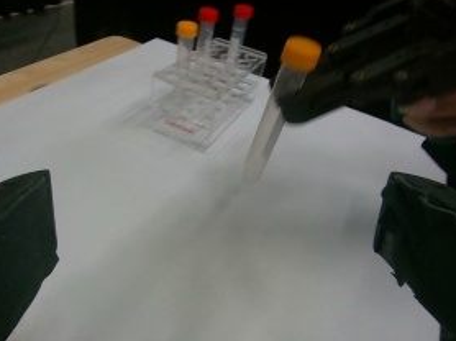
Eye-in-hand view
**Question:** Nearer to camera: the orange cap near x=300, y=53, or the red cap near x=207, y=12? Tell me briefly.
**Answer:** The orange cap.

**Question:** What's the orange cap near x=300, y=53's width? Tell me briefly.
**Answer:** Probably around 2.0 cm.

